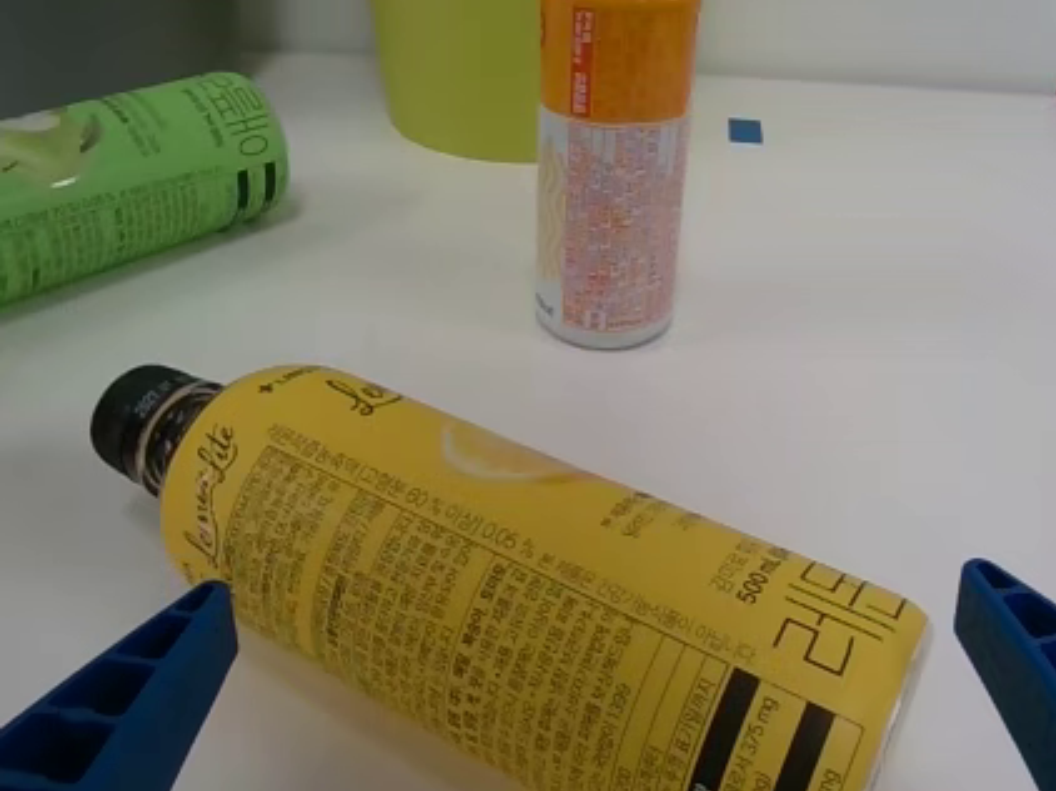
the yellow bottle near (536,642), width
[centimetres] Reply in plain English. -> The span of the yellow bottle near (536,642) from edge to edge is 5.9cm.
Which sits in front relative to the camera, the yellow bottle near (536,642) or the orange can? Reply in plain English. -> The yellow bottle near (536,642) and the orange can differ in depth, and the closer of them is the yellow bottle.
